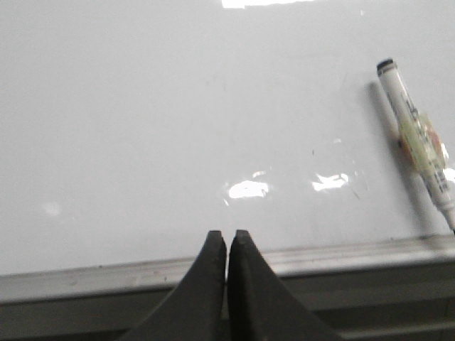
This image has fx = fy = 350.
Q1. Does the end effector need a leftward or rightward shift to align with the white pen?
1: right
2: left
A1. 1

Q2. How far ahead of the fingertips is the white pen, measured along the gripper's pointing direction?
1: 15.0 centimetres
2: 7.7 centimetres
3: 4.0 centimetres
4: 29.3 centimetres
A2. 1

